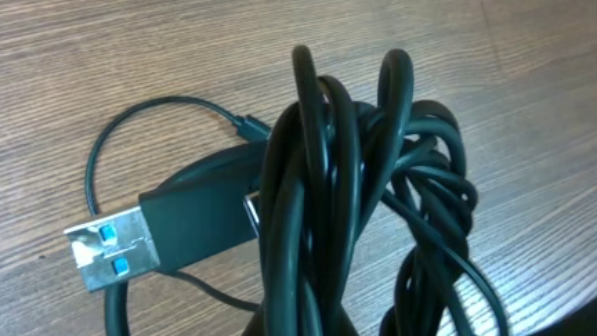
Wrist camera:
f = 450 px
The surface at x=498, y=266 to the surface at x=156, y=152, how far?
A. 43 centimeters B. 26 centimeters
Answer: B
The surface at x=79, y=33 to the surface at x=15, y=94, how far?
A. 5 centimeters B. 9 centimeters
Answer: A
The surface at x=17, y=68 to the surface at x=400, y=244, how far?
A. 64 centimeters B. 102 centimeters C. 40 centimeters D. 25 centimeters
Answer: D
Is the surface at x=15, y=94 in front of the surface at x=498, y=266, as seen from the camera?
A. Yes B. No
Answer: A
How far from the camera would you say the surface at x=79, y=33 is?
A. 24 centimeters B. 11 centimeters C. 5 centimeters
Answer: A
